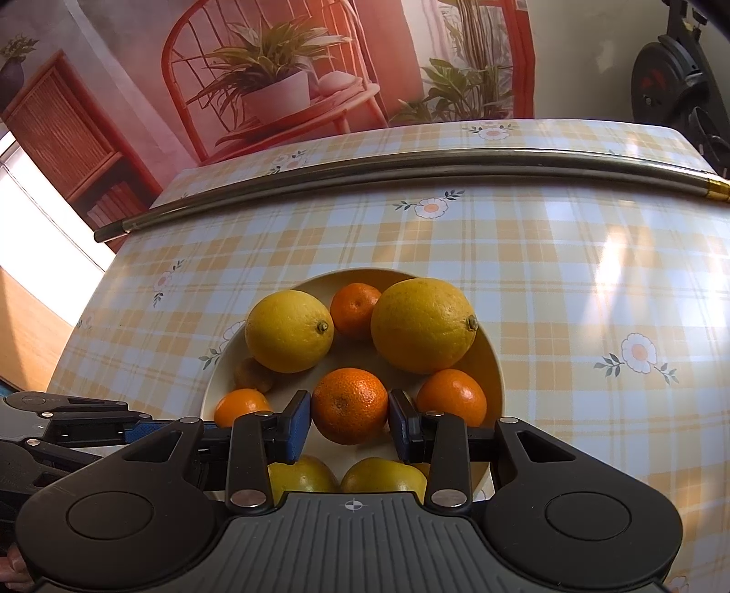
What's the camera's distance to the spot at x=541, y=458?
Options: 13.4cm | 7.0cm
7.0cm

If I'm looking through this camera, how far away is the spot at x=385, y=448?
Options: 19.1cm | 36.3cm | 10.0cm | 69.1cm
19.1cm

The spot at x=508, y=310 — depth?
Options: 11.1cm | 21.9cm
21.9cm

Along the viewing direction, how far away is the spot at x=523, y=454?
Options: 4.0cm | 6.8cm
6.8cm

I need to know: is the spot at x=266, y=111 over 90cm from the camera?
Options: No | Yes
No

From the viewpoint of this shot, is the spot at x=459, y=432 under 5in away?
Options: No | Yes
Yes

